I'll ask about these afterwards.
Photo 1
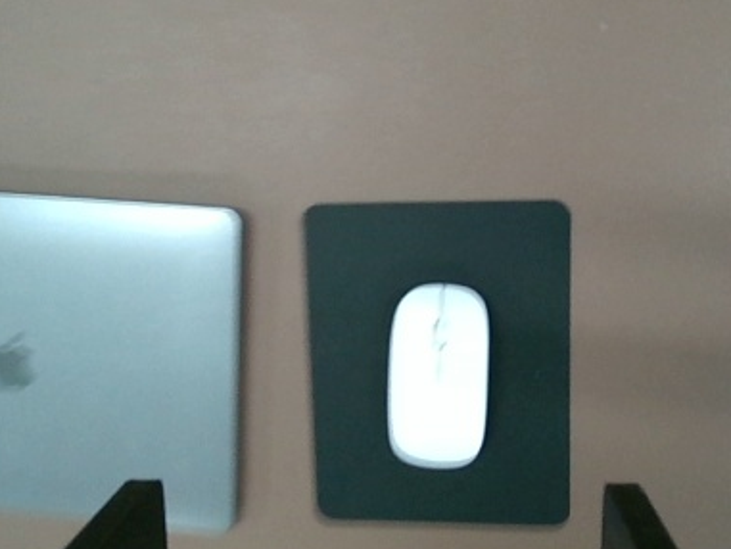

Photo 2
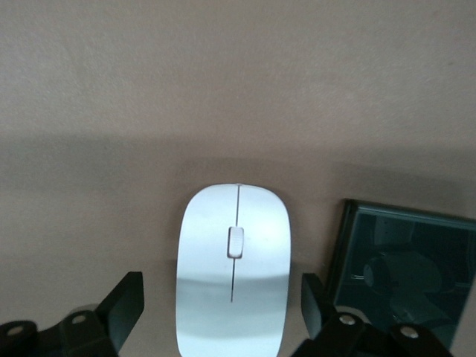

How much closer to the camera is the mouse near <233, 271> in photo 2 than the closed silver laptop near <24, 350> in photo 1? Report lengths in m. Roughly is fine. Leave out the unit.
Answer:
0.33
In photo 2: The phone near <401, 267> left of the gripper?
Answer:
no
